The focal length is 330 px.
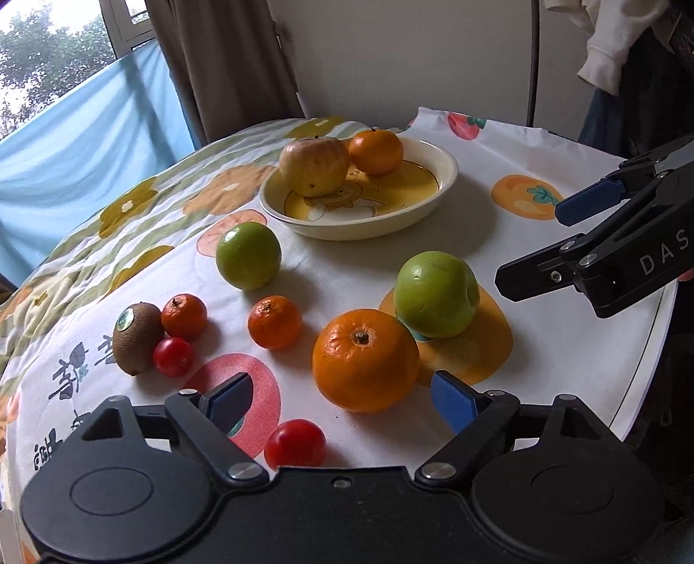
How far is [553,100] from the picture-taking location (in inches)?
23.78

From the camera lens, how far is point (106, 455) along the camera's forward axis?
52 millimetres

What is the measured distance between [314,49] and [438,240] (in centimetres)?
126.1

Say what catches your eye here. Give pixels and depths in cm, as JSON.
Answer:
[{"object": "yellow-red apple", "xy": [314, 163], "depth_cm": 30.0}, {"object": "kiwi", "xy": [137, 338], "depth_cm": 20.8}, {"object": "cream bowl", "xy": [445, 184], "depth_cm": 26.8}, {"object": "orange", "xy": [375, 151], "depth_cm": 32.6}, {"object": "wall", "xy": [414, 55], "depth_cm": 82.8}]

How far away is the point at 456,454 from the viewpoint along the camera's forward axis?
6.4cm

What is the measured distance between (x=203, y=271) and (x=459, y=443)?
29.0 cm

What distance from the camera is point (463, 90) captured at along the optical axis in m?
0.795

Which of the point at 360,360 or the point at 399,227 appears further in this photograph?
the point at 399,227

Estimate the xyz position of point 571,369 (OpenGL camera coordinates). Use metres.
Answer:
(0.142, -0.053, -0.165)

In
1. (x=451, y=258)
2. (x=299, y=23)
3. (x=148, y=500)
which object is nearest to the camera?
(x=148, y=500)

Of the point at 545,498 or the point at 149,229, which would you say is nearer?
the point at 545,498

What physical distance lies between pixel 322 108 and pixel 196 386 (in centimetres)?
140.9

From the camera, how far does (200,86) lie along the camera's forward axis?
1128 mm

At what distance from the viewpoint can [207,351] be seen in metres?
0.227

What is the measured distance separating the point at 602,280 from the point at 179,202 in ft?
3.273

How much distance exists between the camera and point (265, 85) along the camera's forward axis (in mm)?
1315

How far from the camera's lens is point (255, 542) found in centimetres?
3.9

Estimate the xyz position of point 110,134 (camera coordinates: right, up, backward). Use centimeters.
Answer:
(-105.9, 69.1, -108.8)
